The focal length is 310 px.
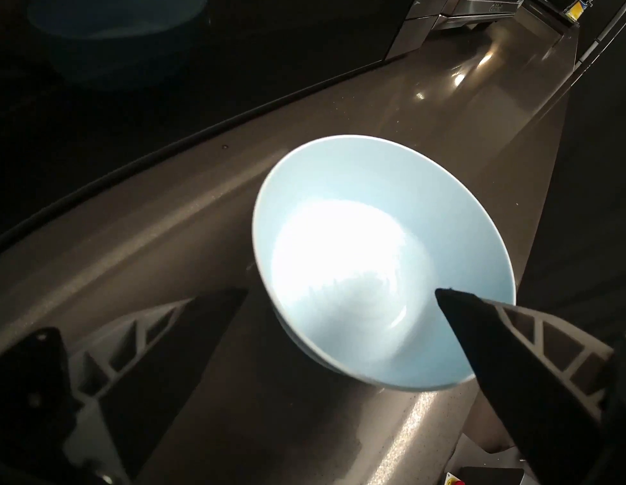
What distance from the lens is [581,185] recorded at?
0.758 meters

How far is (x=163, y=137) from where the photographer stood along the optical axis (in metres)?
0.150

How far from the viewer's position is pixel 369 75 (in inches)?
10.66

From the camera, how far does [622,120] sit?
0.591m

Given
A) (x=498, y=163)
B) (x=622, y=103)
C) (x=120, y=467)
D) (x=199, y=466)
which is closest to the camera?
(x=120, y=467)

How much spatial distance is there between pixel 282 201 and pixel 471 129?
0.782ft

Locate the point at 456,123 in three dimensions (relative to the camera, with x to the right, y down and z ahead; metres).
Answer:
(0.138, -0.115, 0.278)

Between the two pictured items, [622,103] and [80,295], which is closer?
[80,295]

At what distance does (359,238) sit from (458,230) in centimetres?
5.4

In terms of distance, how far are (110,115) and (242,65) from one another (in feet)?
0.229

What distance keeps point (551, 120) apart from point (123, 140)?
50.4 centimetres

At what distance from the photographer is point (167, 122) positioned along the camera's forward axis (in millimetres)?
145

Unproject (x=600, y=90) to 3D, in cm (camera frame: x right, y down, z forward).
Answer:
(71.6, -37.1, 59.4)

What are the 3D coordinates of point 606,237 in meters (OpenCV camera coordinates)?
(0.882, 0.000, 0.777)

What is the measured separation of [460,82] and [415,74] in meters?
0.069

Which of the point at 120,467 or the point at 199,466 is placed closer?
the point at 120,467

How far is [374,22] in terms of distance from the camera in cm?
20.6

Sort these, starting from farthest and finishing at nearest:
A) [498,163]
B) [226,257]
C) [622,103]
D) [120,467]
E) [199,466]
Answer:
1. [622,103]
2. [498,163]
3. [226,257]
4. [199,466]
5. [120,467]

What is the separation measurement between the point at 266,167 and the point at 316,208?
44 millimetres

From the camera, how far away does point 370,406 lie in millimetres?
136

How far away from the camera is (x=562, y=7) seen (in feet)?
3.925

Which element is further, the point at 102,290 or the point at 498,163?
the point at 498,163

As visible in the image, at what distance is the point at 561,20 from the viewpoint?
1236 millimetres
